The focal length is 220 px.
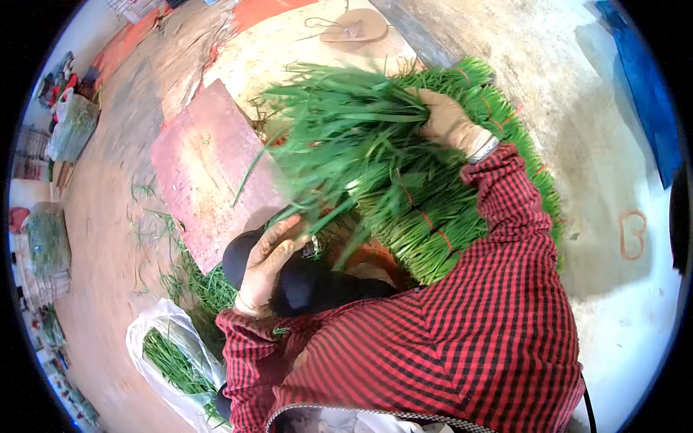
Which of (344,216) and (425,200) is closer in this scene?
(425,200)

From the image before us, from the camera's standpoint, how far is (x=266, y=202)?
0.476m

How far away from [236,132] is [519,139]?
87.6cm

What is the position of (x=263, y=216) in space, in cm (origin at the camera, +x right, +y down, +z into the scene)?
(-19.6, -0.8, 47.8)

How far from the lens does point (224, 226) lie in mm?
469

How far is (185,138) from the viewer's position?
461 mm

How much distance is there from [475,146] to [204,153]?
0.592 meters

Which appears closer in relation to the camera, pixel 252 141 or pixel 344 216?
pixel 252 141

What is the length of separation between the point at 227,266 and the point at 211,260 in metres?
0.155

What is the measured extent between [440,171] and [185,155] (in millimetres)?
686

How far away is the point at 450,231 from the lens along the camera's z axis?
0.550m

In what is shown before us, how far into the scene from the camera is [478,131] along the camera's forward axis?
261mm

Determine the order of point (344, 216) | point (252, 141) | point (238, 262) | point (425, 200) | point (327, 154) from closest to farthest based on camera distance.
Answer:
point (327, 154), point (238, 262), point (252, 141), point (425, 200), point (344, 216)

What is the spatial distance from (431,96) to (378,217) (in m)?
0.343

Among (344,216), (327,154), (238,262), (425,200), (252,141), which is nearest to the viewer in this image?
(327,154)

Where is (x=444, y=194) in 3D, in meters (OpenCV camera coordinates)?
(0.253, -0.067, 0.551)

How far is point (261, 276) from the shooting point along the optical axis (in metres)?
0.282

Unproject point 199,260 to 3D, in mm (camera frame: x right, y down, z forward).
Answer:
(-386, 107, 470)

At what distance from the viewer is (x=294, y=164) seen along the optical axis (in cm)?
31.4

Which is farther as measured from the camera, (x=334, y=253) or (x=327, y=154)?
(x=334, y=253)

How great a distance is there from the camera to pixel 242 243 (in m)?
0.379

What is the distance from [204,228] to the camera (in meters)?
0.466

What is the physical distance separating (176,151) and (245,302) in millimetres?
492
